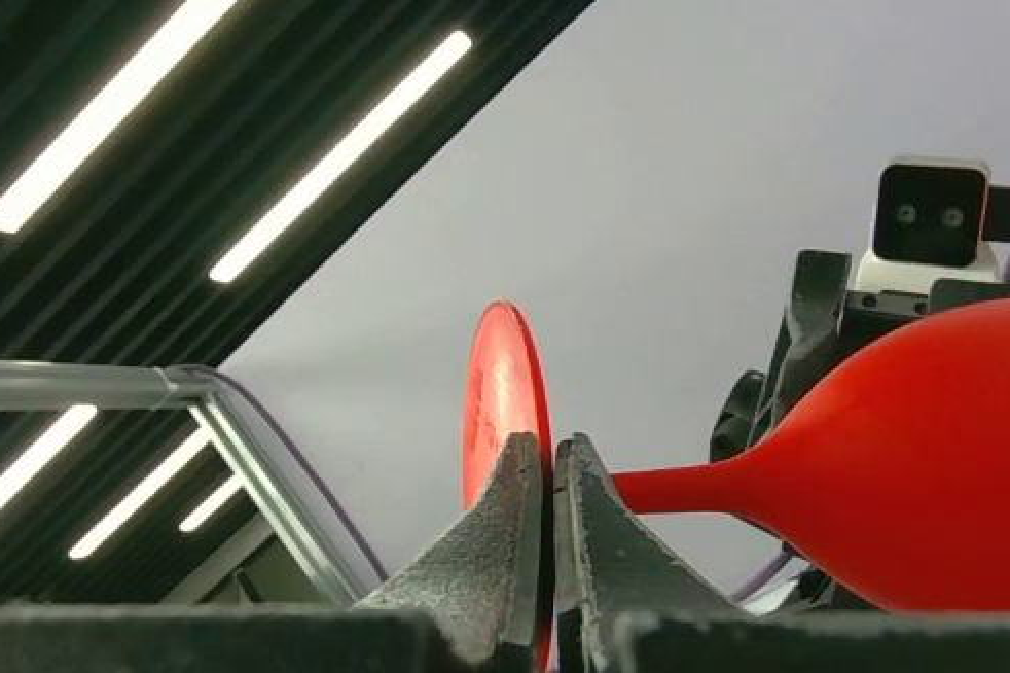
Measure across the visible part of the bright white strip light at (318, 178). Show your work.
Physical span ≈ 114.2 cm
Edges: (214, 280), (464, 36)
Span in pixels = √((464 − 214)² + (280 − 36)²) = 349 px
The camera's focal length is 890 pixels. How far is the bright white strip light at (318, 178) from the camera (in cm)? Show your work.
Depth = focal length × physical span ÷ span in pixels = 890 × 114.2 ÷ 349 = 291.2 cm
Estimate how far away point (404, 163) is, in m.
3.25
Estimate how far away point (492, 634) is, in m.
0.07
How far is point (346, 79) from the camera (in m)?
2.63
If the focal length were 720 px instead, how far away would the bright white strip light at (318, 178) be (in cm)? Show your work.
Depth = focal length × physical span ÷ span in pixels = 720 × 114.2 ÷ 349 = 235.6 cm
